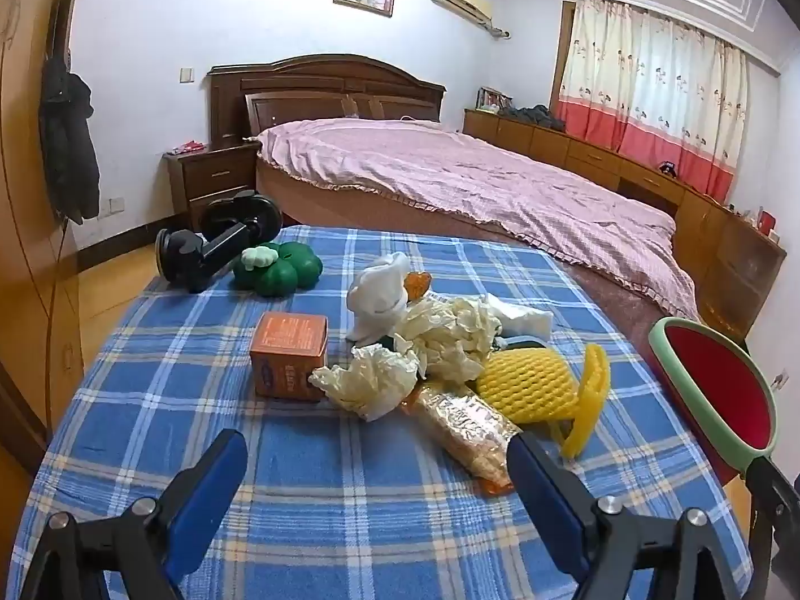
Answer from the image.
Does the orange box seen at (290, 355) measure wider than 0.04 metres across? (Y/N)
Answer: Y
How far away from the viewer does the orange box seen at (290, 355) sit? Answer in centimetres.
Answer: About 21.5 centimetres
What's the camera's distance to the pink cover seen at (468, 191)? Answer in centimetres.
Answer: About 100.4 centimetres
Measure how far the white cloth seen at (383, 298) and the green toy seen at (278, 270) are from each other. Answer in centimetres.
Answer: About 13.7 centimetres
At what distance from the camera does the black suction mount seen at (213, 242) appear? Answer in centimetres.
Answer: About 33.9 centimetres
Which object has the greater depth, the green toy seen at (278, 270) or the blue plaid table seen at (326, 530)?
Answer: The green toy
